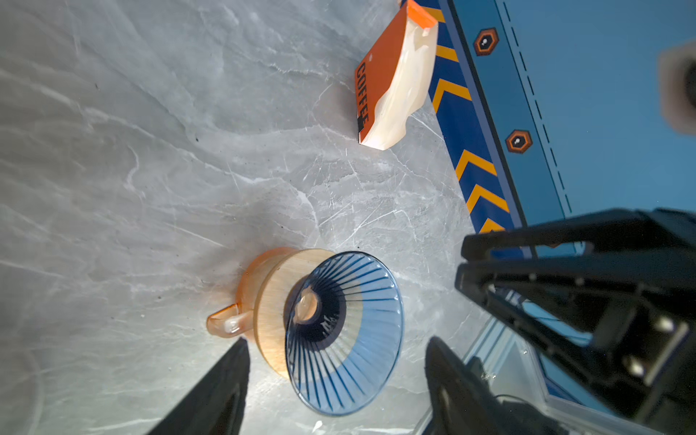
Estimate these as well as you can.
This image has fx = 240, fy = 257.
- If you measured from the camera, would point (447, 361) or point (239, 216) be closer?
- Point (447, 361).
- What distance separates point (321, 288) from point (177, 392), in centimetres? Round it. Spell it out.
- Sixteen centimetres.
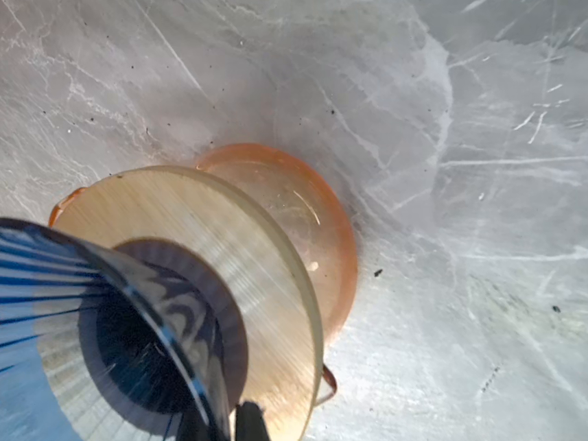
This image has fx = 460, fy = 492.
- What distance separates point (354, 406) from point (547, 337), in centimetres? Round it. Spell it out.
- Nine centimetres.
